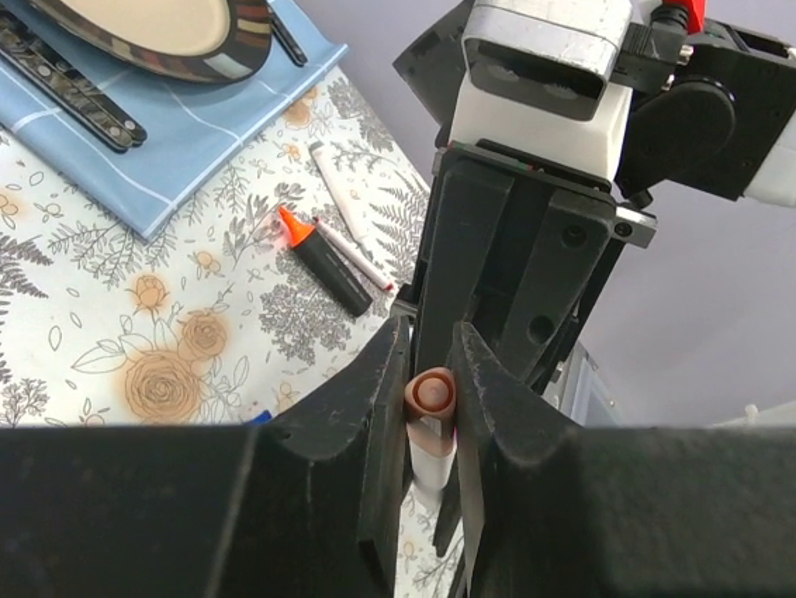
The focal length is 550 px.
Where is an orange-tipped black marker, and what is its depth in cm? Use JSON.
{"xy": [312, 249], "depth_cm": 40.0}
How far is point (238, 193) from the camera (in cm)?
38.6
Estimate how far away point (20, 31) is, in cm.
30.4
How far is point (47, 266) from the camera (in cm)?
27.3
